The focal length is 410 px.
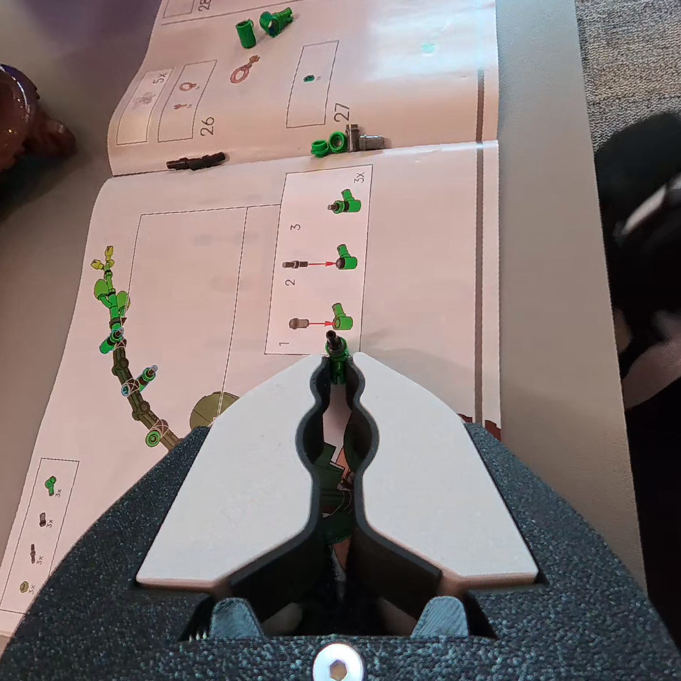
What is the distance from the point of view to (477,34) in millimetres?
193

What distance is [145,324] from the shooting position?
0.570 ft

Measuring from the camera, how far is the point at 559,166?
161mm

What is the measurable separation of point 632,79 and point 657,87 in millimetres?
56

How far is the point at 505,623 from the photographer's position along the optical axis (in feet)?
0.175

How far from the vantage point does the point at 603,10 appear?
3.647 ft

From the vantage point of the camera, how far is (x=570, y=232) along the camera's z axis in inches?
5.92

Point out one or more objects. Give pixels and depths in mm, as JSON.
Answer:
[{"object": "black pin", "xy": [196, 162], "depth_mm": 198}, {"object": "open instruction booklet", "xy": [421, 241], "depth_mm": 161}]

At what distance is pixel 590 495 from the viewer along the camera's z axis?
0.384 ft

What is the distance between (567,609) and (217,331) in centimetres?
14.3

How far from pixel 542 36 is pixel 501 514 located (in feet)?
0.656

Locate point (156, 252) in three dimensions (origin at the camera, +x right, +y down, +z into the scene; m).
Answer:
(-0.081, -0.036, 0.186)

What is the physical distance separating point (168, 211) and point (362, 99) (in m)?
0.098

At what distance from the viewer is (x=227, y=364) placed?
15.9cm

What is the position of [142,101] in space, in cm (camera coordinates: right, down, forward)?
(-9.8, -11.5, 21.9)

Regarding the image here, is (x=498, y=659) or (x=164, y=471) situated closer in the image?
(x=498, y=659)
